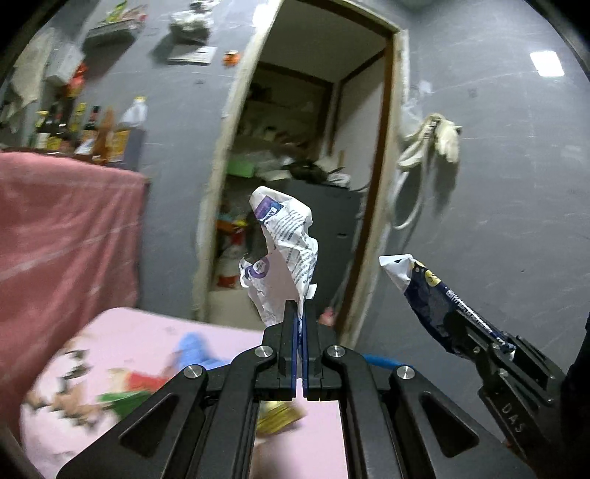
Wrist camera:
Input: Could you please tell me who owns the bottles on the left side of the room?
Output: I'm sorry, but I can't tell who owns the bottles from a photo.
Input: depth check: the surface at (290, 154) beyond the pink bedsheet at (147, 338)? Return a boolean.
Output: true
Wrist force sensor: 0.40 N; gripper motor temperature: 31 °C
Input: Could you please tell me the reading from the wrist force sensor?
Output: It reads 0.40 N.
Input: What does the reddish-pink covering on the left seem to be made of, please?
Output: It looks like fabric.
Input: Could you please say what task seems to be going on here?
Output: The gripper seems to be picking up crumpled wrappers, perhaps to tidy up the table.
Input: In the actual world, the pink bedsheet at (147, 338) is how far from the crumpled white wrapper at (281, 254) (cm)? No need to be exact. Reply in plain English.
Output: The direct distance between the pink bedsheet at (147, 338) and the crumpled white wrapper at (281, 254) works out to 31 cm.
